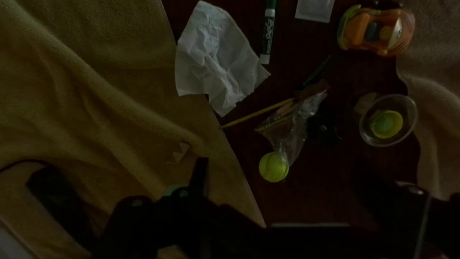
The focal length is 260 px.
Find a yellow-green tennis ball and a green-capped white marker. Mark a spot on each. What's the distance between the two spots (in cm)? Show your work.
Yellow-green tennis ball: at (273, 167), depth ≈ 53.7 cm
Green-capped white marker: at (268, 36), depth ≈ 47.1 cm
Difference across the image ≈ 24.4 cm
Depth difference = 53.7 − 47.1 = 6.6 cm
Total distance = √(difference across the image² + depth difference²) = √(24.4² + 6.6²) = 25.3 cm
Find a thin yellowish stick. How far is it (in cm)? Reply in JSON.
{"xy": [257, 113], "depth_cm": 54.4}
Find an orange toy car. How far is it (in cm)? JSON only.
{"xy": [377, 31], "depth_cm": 43.1}
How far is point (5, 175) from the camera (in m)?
0.59
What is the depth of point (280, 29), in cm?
47.8
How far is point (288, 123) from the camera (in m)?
0.53
